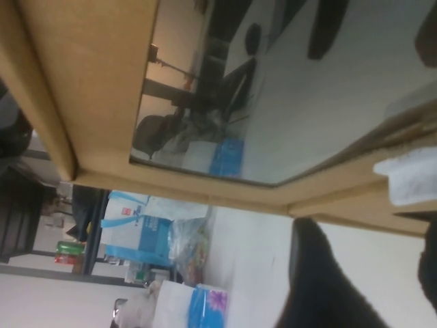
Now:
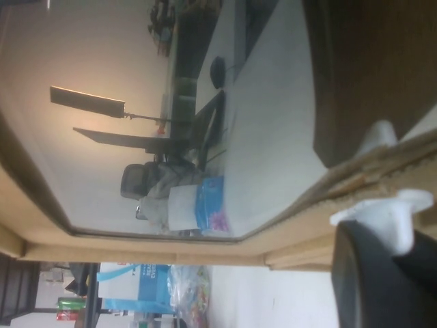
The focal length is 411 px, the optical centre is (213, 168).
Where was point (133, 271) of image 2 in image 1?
[136, 222]
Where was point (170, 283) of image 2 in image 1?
[170, 238]
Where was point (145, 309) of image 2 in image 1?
[143, 260]
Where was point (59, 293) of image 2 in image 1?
[57, 238]
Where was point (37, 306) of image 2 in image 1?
[34, 248]
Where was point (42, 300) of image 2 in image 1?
[40, 243]
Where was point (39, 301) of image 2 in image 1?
[37, 243]
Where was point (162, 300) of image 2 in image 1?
[161, 252]
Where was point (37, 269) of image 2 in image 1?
[38, 213]
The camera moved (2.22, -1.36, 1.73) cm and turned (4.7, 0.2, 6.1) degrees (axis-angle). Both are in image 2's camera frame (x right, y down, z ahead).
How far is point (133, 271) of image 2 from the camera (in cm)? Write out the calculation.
In image 1: (136, 222)
Lens distortion: small
Without the rotation = (136, 222) rotated by (-4.7, -0.2, -6.1) degrees = (141, 265)
Parallax in x = 141 - 133 = 8 px, too small to triangulate
Estimated depth: about 127.3 cm
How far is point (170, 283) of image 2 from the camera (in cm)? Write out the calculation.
In image 1: (170, 238)
Lens distortion: small
Without the rotation = (170, 238) rotated by (-4.7, -0.2, -6.1) degrees = (177, 278)
Parallax in x = 177 - 170 = 7 px, too small to triangulate
Estimated depth: about 124.6 cm
